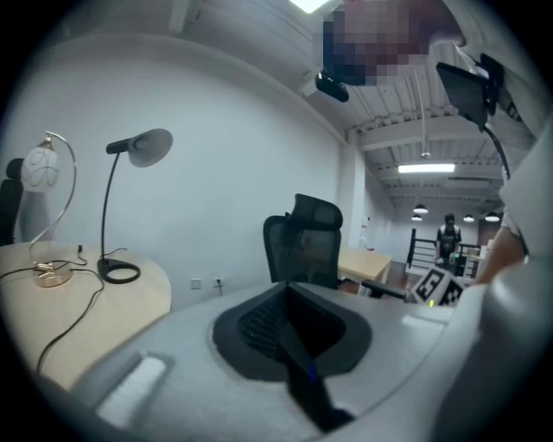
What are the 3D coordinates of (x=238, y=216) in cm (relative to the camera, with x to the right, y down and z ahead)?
(-32.5, -3.7, 103.7)

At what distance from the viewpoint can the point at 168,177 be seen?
70.2 centimetres

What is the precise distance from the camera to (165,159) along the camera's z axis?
2.181 ft

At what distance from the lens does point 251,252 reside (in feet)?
3.721

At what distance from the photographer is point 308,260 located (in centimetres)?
55.9

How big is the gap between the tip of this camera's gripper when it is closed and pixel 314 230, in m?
0.503

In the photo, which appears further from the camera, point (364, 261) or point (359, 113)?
point (359, 113)

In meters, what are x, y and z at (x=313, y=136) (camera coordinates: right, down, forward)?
(0.435, -1.064, 1.453)

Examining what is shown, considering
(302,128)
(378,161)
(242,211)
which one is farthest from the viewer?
(378,161)

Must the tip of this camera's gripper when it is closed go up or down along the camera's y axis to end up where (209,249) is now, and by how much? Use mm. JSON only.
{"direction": "down", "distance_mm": 171}

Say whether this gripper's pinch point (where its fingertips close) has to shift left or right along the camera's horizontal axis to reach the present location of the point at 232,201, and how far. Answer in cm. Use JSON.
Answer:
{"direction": "left", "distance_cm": 37.7}

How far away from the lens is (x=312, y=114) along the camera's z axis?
1359mm

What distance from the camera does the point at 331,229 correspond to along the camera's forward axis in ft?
2.045

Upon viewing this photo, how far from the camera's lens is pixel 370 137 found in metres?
1.735

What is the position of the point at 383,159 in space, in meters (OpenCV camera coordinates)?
(2.508, -1.483, 2.466)

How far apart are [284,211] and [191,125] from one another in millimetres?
1097

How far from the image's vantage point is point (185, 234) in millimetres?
810

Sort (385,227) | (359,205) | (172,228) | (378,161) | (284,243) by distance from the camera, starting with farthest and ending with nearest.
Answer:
(385,227) → (378,161) → (359,205) → (172,228) → (284,243)

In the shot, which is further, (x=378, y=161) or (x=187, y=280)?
(x=378, y=161)

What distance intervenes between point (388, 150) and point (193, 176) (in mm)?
3440

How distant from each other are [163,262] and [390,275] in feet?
13.832

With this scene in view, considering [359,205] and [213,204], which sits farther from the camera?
[359,205]

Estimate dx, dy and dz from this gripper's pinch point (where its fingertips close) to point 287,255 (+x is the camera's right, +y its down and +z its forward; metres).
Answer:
(0.026, 0.089, 0.403)

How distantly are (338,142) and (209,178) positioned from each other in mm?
1996

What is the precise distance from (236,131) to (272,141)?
358mm

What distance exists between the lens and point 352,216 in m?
1.806

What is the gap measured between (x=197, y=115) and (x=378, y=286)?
1.511 meters
